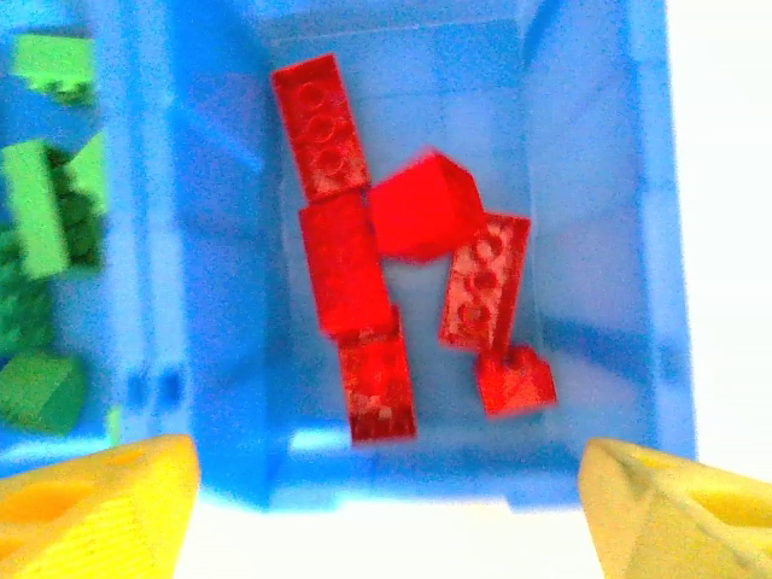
The gap between the jaw tips and the green lego at (41, 385) is about 215mm.
The red lego at (309, 87) lies ahead of the gripper tips, along the gripper axis, by 175mm.
I need to move sideways to line up with the red lego at (309, 87), and the move is 38mm to the left.
